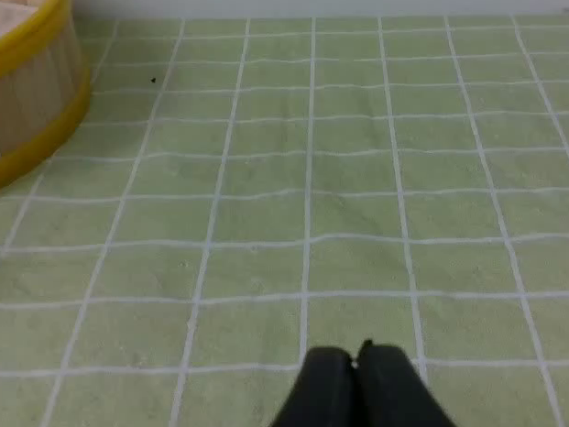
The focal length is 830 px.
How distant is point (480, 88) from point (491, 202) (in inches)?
4.75

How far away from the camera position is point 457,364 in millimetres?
322

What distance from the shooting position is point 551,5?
584 mm

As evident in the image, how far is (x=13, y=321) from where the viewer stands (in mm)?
360

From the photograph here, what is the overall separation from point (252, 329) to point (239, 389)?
32mm

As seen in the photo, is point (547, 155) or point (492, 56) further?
point (492, 56)

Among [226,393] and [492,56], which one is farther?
[492,56]

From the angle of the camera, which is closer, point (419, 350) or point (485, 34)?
point (419, 350)

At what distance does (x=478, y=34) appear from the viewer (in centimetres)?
56.3

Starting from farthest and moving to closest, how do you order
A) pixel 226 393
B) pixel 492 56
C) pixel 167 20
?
pixel 167 20 > pixel 492 56 > pixel 226 393

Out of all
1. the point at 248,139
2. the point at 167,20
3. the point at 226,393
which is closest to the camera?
the point at 226,393

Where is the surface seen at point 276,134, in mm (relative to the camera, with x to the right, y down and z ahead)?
(-5, -45, 472)

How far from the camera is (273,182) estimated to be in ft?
1.41

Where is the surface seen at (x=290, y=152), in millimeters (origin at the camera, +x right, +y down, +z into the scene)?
(4, -34, 455)

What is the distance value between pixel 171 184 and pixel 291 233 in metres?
0.08

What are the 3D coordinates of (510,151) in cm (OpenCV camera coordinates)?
(12.3, -3.4, 44.4)

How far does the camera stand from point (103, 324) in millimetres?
352

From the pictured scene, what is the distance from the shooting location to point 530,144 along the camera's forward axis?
44.8 centimetres

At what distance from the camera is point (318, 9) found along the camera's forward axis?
0.60m

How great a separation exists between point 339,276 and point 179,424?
9.8cm

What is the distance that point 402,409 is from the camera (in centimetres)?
9.4

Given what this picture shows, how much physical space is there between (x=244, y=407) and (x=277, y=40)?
1.070ft

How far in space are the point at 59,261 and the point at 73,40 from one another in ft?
0.53
